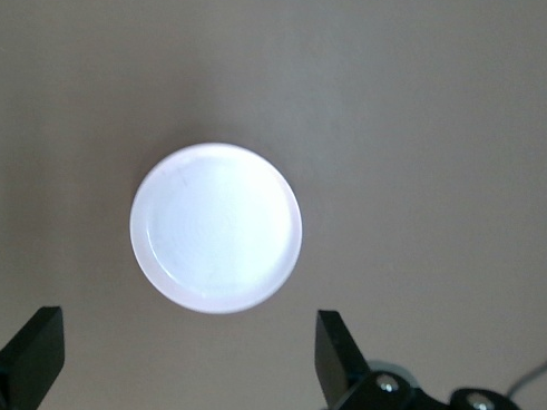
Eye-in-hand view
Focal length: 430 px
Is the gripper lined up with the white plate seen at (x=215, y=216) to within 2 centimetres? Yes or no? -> No
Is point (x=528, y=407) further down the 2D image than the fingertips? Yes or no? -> Yes
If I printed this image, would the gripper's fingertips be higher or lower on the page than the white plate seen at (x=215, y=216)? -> Lower
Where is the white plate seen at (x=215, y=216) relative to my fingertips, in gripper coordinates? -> Right 0.6 centimetres / down 3.6 centimetres / forward 31.6 centimetres
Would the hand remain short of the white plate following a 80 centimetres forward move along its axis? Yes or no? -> No
